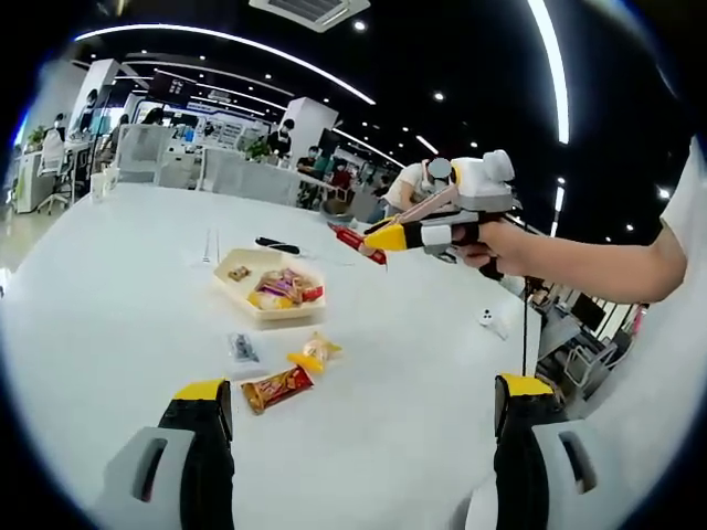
Input: Does the point at (468, 364) appear closer to the camera than the point at (280, 138) in this picture? (Y/N)
Output: Y
Input: Let me know whether the point at (443, 444) is farther from the camera than 0.4 meters. (Y/N)
Output: N
Input: i need the depth for the point at (316, 252)
Roughly is fine.
Output: Estimated at 0.67 meters.
Input: Between the point at (222, 324) and the point at (280, 138), how far is it? Roughly is fine.
Output: 4.00 meters
Input: i need the depth for the point at (222, 324)
Roughly is fine.
Output: Approximately 0.28 meters.
